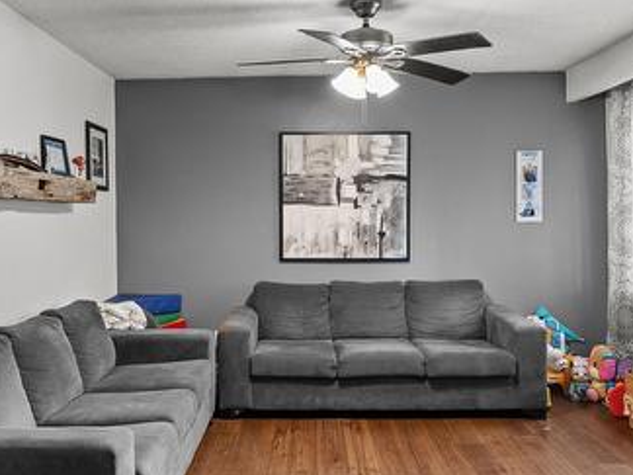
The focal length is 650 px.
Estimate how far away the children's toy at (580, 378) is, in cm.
467.6
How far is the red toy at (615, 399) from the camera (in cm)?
431.2
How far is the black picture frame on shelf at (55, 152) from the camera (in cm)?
421.5
